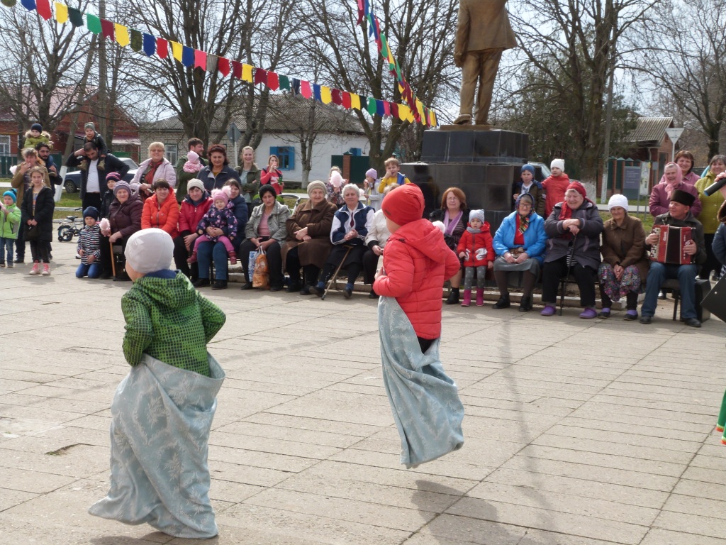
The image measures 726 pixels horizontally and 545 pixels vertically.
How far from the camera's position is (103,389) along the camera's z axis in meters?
6.97

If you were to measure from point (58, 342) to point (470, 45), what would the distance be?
849 cm

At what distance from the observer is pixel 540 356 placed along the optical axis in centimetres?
882

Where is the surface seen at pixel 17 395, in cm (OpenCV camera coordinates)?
(-250, 89, 672)

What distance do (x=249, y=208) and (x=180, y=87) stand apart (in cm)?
1716

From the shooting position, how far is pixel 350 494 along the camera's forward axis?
4.84 m

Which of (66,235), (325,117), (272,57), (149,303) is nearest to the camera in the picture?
(149,303)

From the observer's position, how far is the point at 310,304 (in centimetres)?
1217

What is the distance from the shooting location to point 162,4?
101ft

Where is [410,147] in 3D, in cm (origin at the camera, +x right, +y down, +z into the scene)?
(218, -566, 4231)

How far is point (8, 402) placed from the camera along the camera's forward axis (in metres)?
6.51

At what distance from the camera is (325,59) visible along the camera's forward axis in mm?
33625

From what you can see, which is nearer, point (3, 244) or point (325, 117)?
point (3, 244)

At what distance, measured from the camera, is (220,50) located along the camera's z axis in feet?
103

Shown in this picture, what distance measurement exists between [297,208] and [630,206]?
27.4 meters

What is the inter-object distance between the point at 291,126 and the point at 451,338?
47161 mm

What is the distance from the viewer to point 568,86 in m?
38.7

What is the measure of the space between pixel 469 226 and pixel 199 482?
8599mm

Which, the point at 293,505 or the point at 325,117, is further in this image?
the point at 325,117

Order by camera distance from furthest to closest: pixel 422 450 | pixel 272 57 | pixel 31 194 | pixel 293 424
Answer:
pixel 272 57
pixel 31 194
pixel 293 424
pixel 422 450

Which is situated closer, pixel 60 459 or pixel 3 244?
pixel 60 459

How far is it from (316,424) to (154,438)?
211cm

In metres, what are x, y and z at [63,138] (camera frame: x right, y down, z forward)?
(-15.59, -6.99, 48.44)
